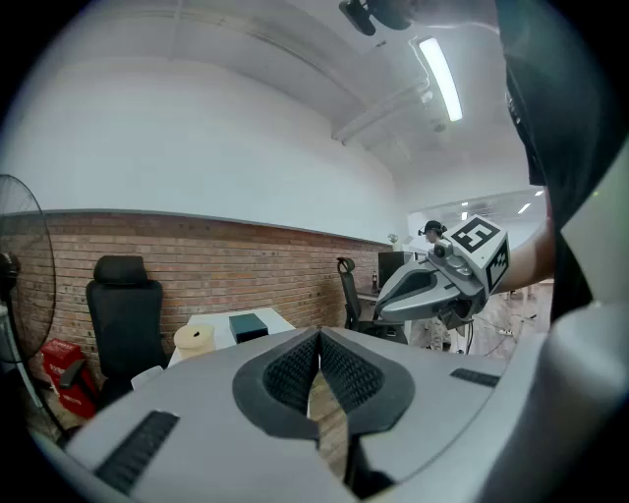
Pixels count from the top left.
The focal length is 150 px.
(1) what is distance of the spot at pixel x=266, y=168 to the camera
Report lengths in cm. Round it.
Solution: 117
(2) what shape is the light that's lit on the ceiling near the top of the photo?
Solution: it's a long, thin rectangle.
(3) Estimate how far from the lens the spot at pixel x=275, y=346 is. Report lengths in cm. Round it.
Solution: 8
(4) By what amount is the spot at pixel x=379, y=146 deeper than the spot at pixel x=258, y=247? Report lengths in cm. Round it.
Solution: 112
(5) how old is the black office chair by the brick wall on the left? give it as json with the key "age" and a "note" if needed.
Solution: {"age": null, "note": "can't tell the chair's age from a photo"}
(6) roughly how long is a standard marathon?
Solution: a marathon is about 42.2 kilometres long.
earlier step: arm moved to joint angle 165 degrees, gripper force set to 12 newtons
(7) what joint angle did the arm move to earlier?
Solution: 165 degrees
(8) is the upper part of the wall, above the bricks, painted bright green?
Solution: no, it's white
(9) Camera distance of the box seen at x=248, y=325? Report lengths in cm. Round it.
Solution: 65
